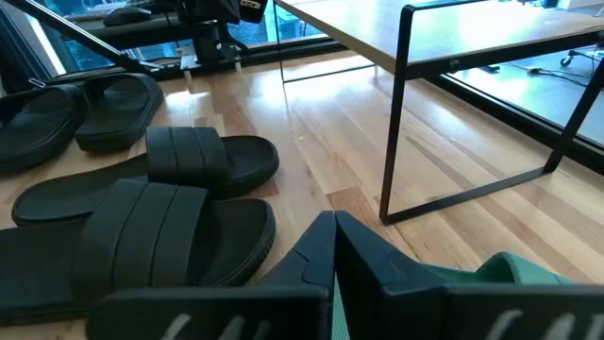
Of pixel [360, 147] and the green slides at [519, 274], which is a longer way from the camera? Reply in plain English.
Pixel [360, 147], it's more distant.
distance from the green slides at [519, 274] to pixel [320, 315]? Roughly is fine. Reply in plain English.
About 180 mm.
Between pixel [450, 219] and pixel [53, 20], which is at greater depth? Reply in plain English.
Pixel [53, 20] sits farther back.
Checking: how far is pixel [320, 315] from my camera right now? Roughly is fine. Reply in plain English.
Looks like 36 mm.
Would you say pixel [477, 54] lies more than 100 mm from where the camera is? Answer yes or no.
yes
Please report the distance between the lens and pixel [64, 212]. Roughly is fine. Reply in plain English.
Close to 279 mm.
